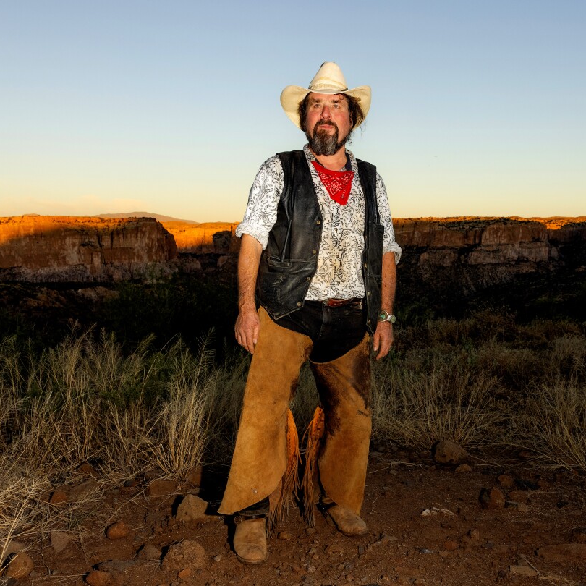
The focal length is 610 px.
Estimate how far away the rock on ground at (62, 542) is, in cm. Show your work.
Opposite edges: (49, 536), (72, 536)
Actual span: about 10.6 cm
Span in the image = 72 - 49 = 23 px
Distance = focal length * actual span / span in the image = 610 * 10.6 / 23 = 281.1 cm
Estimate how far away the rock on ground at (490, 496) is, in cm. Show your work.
Opposite edges: (479, 498), (504, 498)
Actual span: about 14.2 cm
Span in the image = 504 - 479 = 25 px
Distance = focal length * actual span / span in the image = 610 * 14.2 / 25 = 346.5 cm
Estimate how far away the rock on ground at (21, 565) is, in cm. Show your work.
Opposite edges: (26, 553), (7, 577)
Actual span: about 13.1 cm
Span in the image = sqrt((26 - 7)^2 + (577 - 553)^2) = 31 px
Distance = focal length * actual span / span in the image = 610 * 13.1 / 31 = 257.8 cm
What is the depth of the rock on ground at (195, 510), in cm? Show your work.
Opposite edges: (175, 516), (219, 516)
Actual span: about 22.4 cm
Span in the image = 219 - 175 = 44 px
Distance = focal length * actual span / span in the image = 610 * 22.4 / 44 = 310.5 cm
